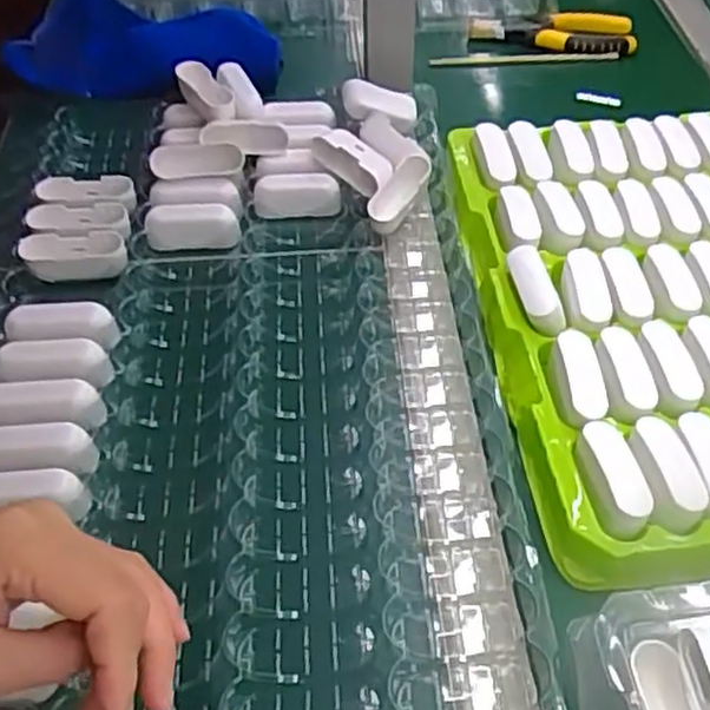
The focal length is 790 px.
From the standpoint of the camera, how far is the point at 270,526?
0.44m

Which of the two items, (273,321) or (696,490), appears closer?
(696,490)

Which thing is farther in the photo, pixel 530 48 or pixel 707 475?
pixel 530 48

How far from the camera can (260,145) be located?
23.94 inches

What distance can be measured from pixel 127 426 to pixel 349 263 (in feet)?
0.62

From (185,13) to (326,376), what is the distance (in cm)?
43.6

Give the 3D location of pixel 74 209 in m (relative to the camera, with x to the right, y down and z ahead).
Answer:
(-0.195, -0.102, 0.581)

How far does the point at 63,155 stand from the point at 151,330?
194 millimetres

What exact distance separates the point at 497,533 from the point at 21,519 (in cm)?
24.2

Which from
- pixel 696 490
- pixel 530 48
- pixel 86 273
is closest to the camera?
pixel 696 490

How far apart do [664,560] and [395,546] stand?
0.14m

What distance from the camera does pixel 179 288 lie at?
1.849 ft

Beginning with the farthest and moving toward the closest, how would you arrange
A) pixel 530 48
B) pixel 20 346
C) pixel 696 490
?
pixel 530 48
pixel 20 346
pixel 696 490

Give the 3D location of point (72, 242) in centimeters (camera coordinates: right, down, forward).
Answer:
(-18.8, -7.6, 55.6)

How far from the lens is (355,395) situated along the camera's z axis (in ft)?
1.64

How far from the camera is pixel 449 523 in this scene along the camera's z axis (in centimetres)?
44.0

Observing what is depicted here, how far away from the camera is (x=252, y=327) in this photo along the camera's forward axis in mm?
528

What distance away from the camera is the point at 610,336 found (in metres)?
0.49

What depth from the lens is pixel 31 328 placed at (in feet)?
1.68

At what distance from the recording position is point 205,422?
1.591ft

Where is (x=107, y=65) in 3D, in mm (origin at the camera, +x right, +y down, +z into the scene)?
(-207, -244, 694)

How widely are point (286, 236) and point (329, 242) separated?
32 mm

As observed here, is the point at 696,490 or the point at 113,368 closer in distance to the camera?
the point at 696,490
